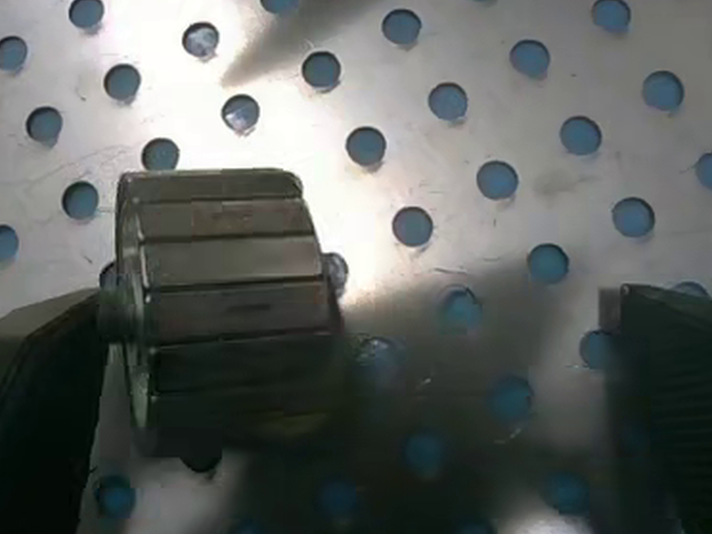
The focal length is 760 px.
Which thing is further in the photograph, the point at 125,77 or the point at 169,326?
the point at 125,77

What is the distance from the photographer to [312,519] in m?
0.109

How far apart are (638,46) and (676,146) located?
0.67 inches

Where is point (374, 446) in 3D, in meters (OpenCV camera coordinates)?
(0.002, 0.026, 0.111)

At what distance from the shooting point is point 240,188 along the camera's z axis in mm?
94

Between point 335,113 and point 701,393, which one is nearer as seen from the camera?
point 701,393

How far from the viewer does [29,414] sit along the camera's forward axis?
0.234 ft

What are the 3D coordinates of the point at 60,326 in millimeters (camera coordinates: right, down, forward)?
(-34, 7, 85)

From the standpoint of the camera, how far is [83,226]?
11.7 cm

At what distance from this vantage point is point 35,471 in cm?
7.2

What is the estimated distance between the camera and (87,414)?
0.297ft

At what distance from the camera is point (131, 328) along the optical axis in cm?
8.7

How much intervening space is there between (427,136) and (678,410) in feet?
0.174

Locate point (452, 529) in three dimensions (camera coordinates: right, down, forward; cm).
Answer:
(1.3, 3.7, 10.9)

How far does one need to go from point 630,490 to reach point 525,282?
0.033 metres

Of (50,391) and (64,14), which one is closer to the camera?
(50,391)

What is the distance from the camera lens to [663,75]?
120 millimetres

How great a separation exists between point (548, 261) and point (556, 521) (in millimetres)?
37

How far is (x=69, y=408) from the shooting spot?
85mm
